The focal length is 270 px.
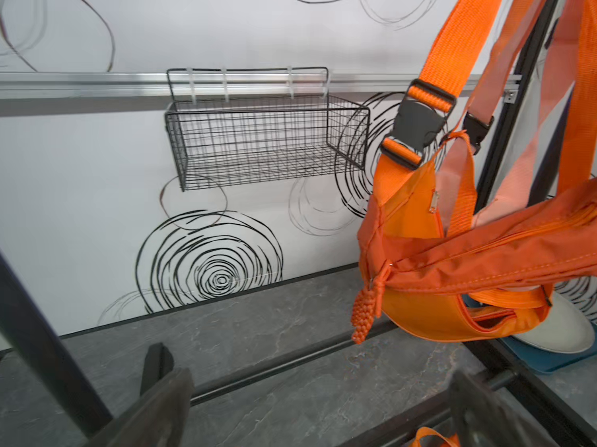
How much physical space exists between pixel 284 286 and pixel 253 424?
0.28m

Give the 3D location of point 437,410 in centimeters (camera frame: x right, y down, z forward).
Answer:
(20.7, 26.0, 37.6)

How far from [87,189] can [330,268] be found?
0.54 m

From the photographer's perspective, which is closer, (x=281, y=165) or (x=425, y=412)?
(x=425, y=412)

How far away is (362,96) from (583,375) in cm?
63.6

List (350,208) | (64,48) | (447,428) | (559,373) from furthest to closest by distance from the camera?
1. (350,208)
2. (559,373)
3. (64,48)
4. (447,428)

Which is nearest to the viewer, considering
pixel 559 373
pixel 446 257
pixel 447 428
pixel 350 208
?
pixel 446 257

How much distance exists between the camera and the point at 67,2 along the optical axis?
1.260 feet

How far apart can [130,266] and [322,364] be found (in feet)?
1.41

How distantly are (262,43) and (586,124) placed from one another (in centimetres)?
45.2

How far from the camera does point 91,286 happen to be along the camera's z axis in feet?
1.87

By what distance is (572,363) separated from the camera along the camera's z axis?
433 millimetres

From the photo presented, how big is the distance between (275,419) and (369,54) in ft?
2.05

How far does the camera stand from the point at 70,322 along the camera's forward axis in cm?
58.4

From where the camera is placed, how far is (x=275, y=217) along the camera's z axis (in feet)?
2.06

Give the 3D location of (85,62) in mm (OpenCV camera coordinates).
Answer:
(-308, -221, 417)

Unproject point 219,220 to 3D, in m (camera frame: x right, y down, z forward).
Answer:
(-0.168, -0.005, 0.593)

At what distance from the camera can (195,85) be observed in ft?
1.40

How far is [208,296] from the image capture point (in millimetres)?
656

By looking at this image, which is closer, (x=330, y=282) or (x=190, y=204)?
(x=190, y=204)

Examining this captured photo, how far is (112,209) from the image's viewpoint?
20.49 inches

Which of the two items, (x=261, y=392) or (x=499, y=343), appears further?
(x=499, y=343)

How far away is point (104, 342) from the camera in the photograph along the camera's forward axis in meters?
0.54
